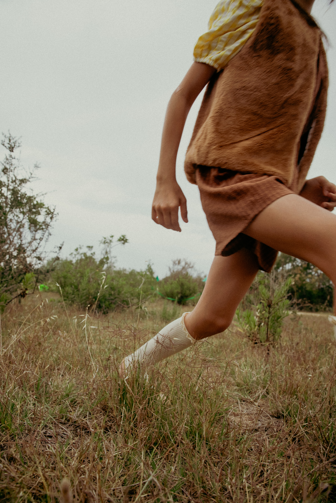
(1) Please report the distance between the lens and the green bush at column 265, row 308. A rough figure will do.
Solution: approximately 4.0 metres
